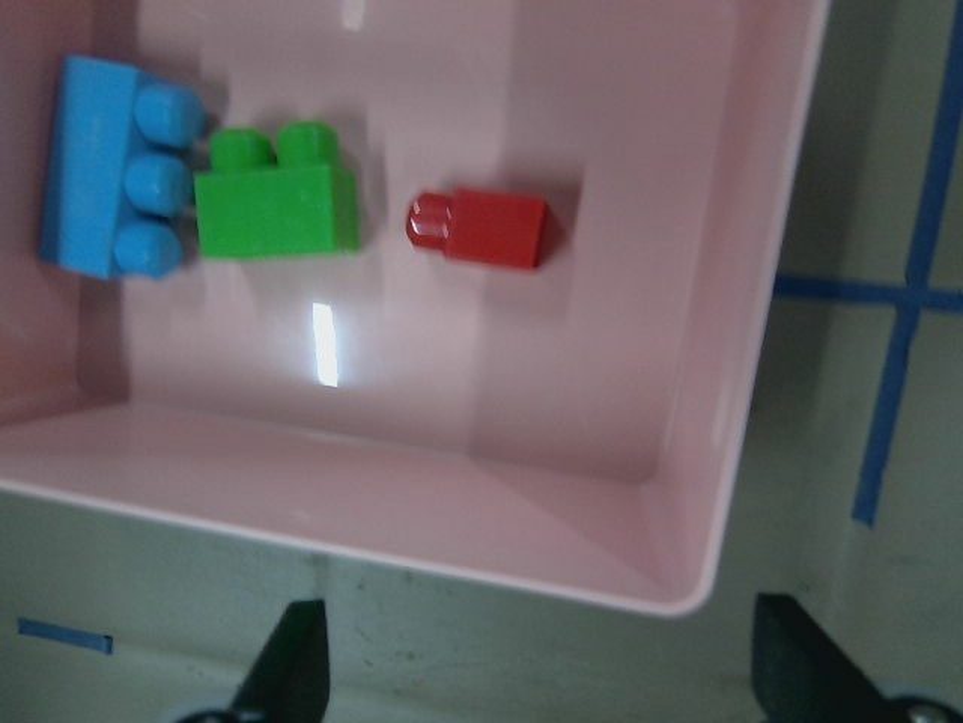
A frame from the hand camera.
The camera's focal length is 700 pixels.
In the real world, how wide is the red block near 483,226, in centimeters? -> I'd say 2.8 cm.
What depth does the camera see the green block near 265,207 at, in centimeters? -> Its depth is about 30.4 cm.
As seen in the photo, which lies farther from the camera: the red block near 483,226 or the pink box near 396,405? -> That would be the pink box.
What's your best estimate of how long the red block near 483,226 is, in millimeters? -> Best guess, 58 mm.
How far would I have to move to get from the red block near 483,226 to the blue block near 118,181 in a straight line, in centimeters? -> About 16.9 cm apart.
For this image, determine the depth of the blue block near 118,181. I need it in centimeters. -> Maybe 31.5 cm.
